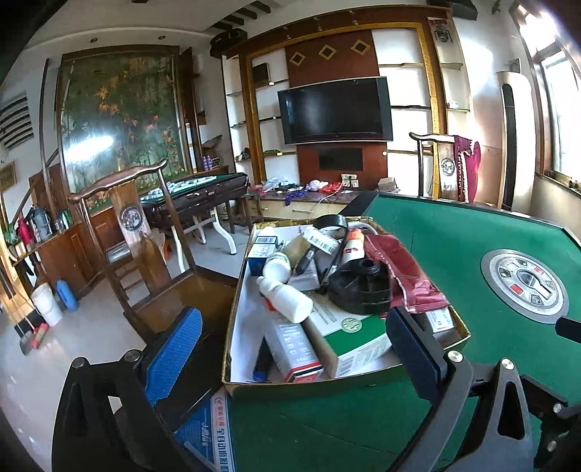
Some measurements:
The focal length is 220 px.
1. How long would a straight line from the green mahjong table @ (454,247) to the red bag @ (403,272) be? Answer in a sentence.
The vector from the green mahjong table @ (454,247) to the red bag @ (403,272) has a length of 9.4 inches.
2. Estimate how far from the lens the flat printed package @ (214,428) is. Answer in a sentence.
The distance between the camera and the flat printed package @ (214,428) comes out to 5.2 inches.
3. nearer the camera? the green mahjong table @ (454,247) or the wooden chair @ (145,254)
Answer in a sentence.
Comparing the green mahjong table @ (454,247) and the wooden chair @ (145,254), the smaller distance from the camera belongs to the green mahjong table.
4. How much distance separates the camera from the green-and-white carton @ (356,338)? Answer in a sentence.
As far as I can tell, the green-and-white carton @ (356,338) is 6.4 inches from the camera.
